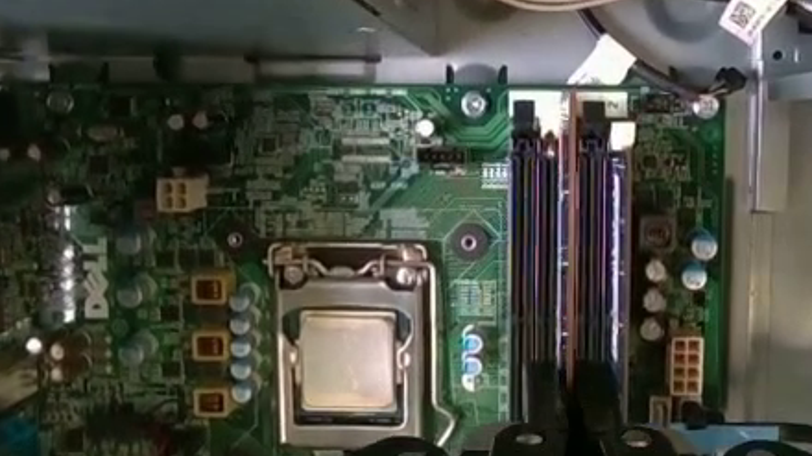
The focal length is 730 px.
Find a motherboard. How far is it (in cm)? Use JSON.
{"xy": [216, 287], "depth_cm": 22.7}
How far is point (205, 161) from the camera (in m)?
0.231
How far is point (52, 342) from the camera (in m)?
0.237
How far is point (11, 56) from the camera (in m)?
0.228
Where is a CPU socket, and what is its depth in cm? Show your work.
Pixel: (358, 305)
Endpoints: (279, 349), (432, 339)
Span in pixels = sqrt((432 - 279)^2 + (349 - 339)^2) = 153 px
True span: about 4.9 cm
Distance from the camera = focal length * true span / span in pixels = 730 * 4.9 / 153 = 23.4 cm
